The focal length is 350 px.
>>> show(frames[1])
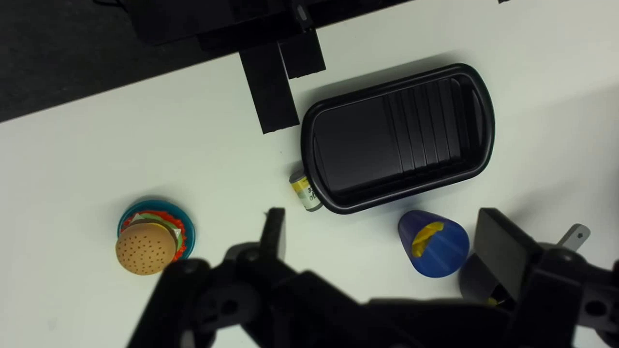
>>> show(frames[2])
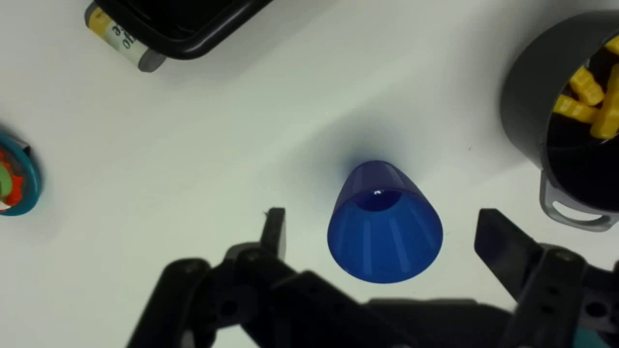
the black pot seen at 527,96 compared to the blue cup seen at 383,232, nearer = black pot
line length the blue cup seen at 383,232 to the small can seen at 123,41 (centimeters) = 24.4
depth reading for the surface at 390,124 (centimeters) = 29.9
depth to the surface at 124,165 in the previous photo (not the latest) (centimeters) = 46.4
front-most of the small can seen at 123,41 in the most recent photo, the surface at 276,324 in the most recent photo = surface at 276,324 in the most recent photo
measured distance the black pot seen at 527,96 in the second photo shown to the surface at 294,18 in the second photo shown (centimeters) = 17.5
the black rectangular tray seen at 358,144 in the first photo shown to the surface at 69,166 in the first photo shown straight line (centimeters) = 37.7
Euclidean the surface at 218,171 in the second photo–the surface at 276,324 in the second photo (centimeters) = 25.0
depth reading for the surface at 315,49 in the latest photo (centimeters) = 27.6
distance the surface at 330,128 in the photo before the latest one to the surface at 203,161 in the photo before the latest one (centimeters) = 17.5
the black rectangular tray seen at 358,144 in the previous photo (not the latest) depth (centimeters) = 48.1
